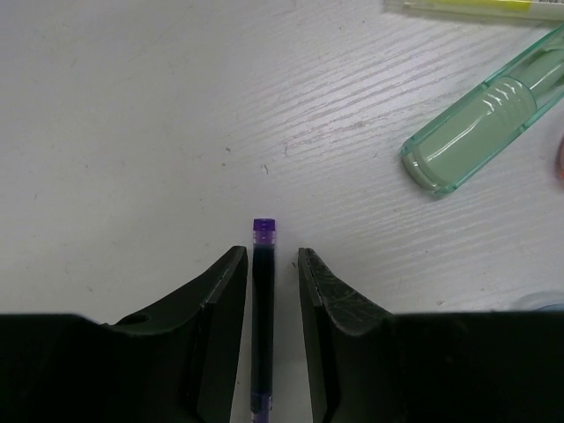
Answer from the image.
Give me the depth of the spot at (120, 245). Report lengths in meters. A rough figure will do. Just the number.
0.16
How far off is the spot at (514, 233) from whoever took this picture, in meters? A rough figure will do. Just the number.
0.14
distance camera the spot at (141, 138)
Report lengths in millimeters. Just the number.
159
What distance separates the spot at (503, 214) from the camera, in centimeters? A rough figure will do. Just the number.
14
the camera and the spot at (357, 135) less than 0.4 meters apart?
yep
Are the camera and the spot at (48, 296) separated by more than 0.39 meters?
nope
